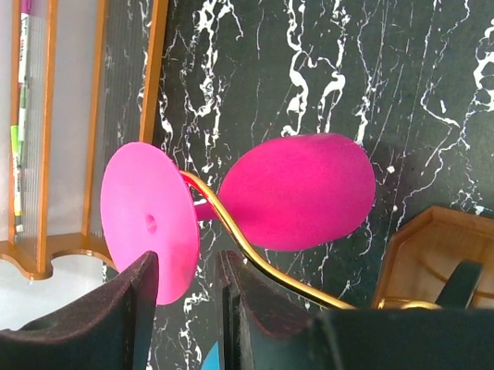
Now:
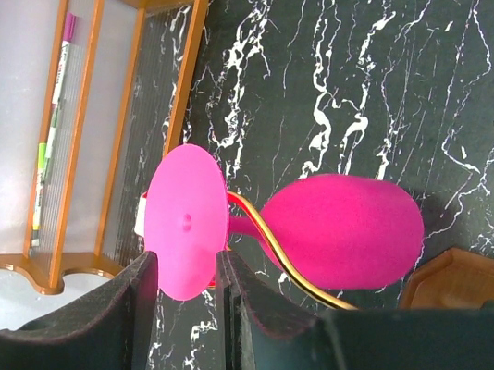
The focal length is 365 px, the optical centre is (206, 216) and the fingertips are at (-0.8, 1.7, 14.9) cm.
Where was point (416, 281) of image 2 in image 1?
[398, 241]
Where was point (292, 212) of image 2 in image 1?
[251, 184]
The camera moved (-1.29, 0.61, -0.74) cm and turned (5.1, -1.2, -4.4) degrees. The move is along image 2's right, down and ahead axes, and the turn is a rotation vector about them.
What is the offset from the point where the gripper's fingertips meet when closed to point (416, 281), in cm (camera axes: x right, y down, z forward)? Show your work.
Same point in image 1: (398, 241)
Lens distortion: small
Without the rotation = (398, 241) rotated by (-5.1, 1.2, 4.4) degrees = (406, 290)
Parallax in x = 406 - 416 = -10 px
Pixels from centre = 406 - 206 = 200 px
Depth = (focal length * move right - pixels from centre * move ahead) / parallax = (365 * (-1.29) - 200 * (-0.74)) / (-10) = (-470.85 - (-148)) / (-10) = -322.85 / (-10) = 32.3 cm
Right of the camera ~ 18.9 cm
Down from the camera ~ 5.9 cm
From the fingertips = (right, down, depth) - fingertips = (18.9, 5.9, 32.3) - (-0.8, 1.7, 14.9) = (19.7, 4.2, 17.4) cm
Would closing now pinch that exact spot? no
